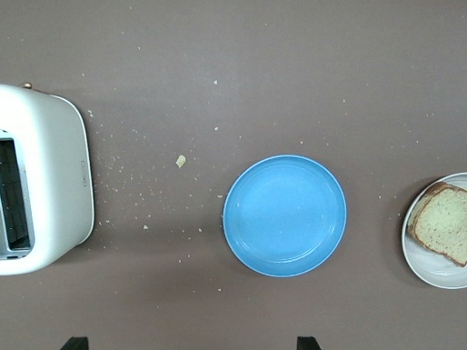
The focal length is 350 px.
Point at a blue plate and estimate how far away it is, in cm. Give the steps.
Position in the image: (284, 209)
Endpoints: (223, 216), (345, 216)
Size in pixels = 345 - 223 = 122 px
Physical size ≈ 20.0 cm
Distance from the camera = focal length * physical size / size in pixels = 350 * 20.0 / 122 = 57.4 cm
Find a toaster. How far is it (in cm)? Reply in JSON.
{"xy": [26, 134], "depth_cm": 39.3}
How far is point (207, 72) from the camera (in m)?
0.539
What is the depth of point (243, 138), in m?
0.560
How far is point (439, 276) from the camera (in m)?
0.601
